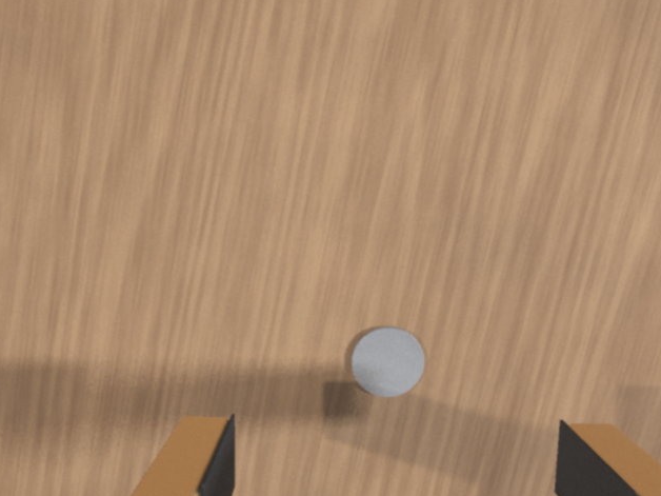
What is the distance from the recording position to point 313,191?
0.143 meters

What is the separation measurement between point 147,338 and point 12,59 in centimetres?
8.8

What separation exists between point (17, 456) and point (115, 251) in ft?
0.243

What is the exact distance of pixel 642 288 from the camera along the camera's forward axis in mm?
148

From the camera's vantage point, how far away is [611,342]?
0.495ft

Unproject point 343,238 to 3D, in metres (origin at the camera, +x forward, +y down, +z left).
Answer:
(0.145, -0.003, -0.004)

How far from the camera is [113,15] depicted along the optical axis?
136 mm

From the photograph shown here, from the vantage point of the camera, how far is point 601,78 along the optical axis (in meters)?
0.140

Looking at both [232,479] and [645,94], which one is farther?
[645,94]

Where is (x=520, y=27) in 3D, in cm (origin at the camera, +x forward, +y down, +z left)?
(13.7, -6.2, -5.4)

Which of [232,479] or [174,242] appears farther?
[174,242]

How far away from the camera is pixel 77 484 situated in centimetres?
15.5

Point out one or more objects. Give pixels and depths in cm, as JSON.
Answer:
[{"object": "coin", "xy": [387, 361], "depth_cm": 14.9}]

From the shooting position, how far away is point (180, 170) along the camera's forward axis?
14.2 centimetres

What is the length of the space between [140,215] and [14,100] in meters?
0.047

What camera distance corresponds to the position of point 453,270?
147mm

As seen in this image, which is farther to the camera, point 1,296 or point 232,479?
point 1,296

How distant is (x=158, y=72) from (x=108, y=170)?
0.032m
